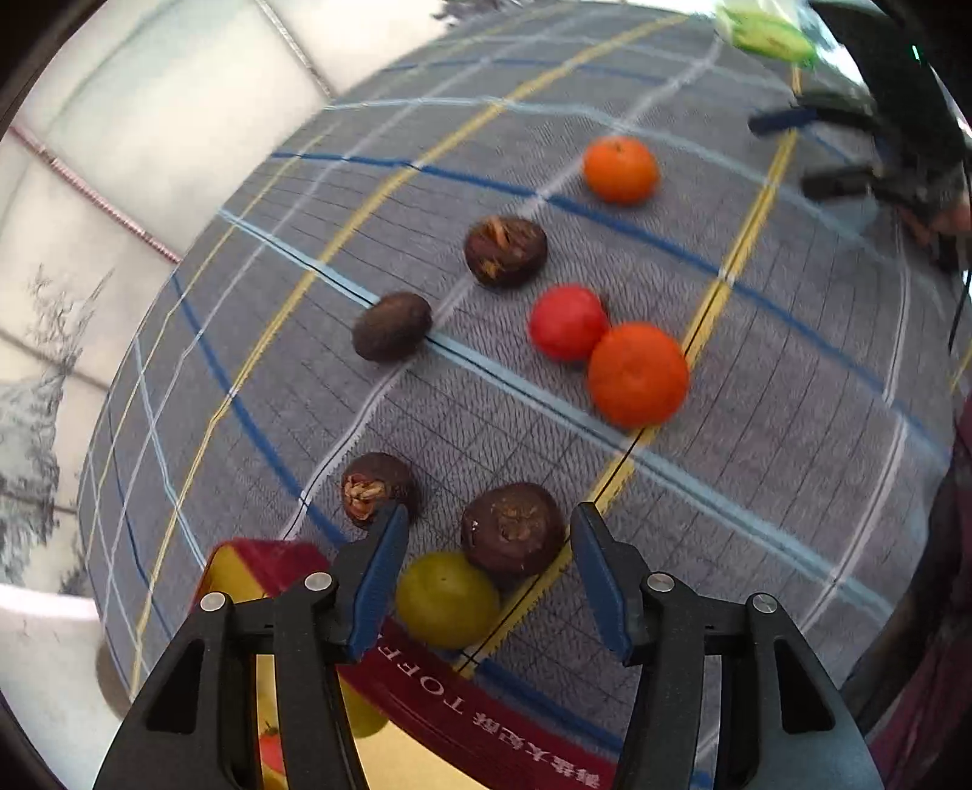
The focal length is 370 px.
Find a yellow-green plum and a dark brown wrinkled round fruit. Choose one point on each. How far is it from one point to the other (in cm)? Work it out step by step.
Yellow-green plum: at (447, 599), depth ≈ 11.0 cm
Dark brown wrinkled round fruit: at (512, 529), depth ≈ 11.8 cm
Gap across the image ≈ 3.0 cm
Depth gap = 11.8 - 11.0 = 0.8 cm
Straight-line distance = sqrt(gap across the image^2 + depth gap^2) = sqrt(3.0^2 + 0.8^2) = 3.1 cm
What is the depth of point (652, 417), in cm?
12.1
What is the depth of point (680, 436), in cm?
13.1
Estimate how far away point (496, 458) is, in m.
0.150
